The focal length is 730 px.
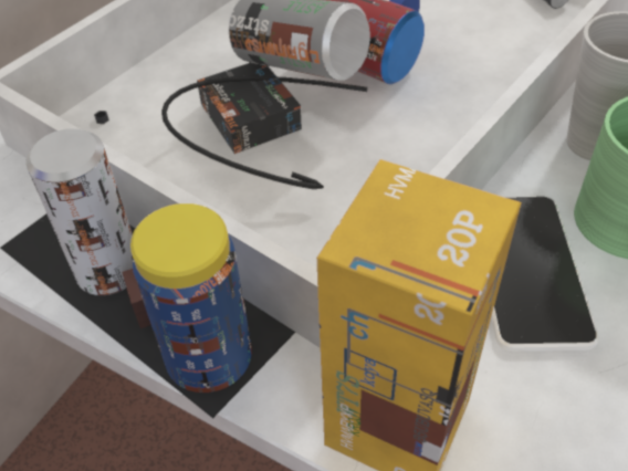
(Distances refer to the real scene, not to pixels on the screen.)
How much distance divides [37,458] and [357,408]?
946 mm

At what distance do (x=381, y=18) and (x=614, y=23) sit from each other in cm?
20.2

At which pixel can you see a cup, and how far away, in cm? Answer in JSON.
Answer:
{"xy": [614, 73], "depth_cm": 58.0}

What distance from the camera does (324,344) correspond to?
1.289 ft

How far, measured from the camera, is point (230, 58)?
77.7cm

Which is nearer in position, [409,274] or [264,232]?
[409,274]

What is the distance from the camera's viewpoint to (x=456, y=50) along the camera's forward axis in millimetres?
772

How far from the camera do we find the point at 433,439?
1.345 ft

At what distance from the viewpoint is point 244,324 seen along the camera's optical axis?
494 millimetres

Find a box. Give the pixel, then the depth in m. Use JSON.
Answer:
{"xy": [250, 107], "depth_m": 0.670}

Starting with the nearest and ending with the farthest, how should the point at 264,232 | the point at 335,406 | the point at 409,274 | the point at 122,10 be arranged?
the point at 409,274, the point at 335,406, the point at 264,232, the point at 122,10

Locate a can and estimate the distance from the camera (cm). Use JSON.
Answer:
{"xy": [83, 207], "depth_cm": 49.6}

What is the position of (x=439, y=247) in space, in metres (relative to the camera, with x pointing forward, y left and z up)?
(0.341, -0.058, -0.005)

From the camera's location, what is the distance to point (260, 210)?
627 mm

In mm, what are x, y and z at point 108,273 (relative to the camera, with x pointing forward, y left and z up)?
(551, 157, -29)

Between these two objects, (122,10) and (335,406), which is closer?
(335,406)

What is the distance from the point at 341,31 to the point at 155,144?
0.679 ft

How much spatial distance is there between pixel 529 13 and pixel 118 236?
53.2 centimetres

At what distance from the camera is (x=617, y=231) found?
57.0cm

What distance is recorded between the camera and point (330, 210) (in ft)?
2.050
